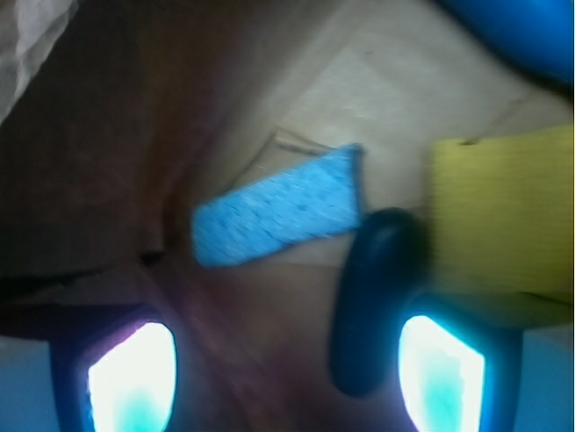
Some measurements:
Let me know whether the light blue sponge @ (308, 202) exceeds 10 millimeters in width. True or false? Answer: true
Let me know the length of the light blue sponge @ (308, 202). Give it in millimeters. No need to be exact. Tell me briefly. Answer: Around 64 millimeters long.
